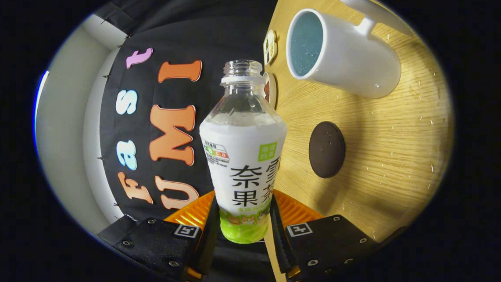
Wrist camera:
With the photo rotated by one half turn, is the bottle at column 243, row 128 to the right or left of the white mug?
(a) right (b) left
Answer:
a
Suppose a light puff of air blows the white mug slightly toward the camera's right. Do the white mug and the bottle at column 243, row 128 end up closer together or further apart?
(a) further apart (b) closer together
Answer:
a
